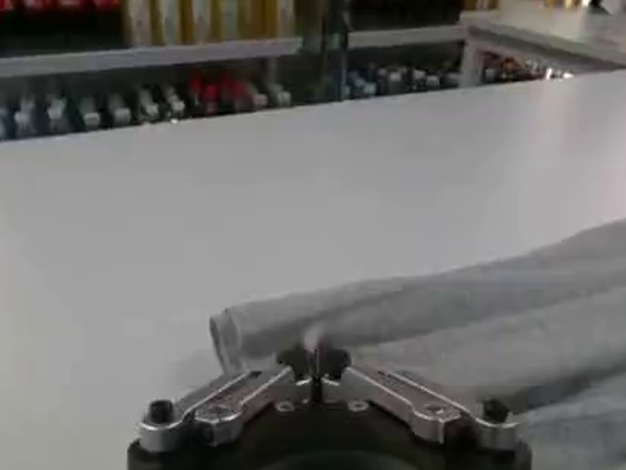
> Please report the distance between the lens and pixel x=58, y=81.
131.6 centimeters
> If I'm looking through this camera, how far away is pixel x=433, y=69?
162.5 centimeters
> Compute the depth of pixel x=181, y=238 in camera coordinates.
34.2 centimeters
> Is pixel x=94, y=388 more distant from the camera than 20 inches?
no
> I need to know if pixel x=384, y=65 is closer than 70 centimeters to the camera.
no
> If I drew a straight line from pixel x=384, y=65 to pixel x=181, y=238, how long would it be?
141.5 centimeters
